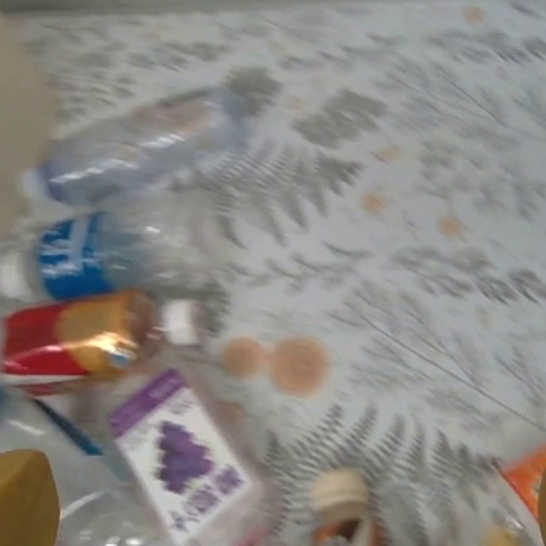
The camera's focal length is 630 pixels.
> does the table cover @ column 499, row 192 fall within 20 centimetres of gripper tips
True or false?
false
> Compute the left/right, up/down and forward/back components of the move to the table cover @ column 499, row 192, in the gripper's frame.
right 14.2 centimetres, down 8.2 centimetres and forward 34.0 centimetres
